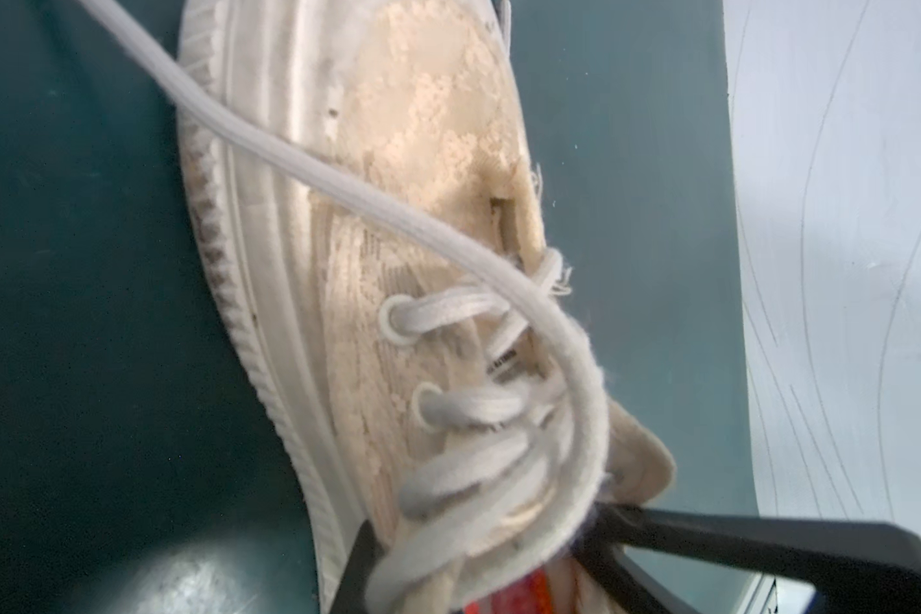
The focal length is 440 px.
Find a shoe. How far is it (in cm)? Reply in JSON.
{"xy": [422, 366], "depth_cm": 9.1}
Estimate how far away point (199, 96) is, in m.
0.087
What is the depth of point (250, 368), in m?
0.101
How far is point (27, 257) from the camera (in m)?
0.086
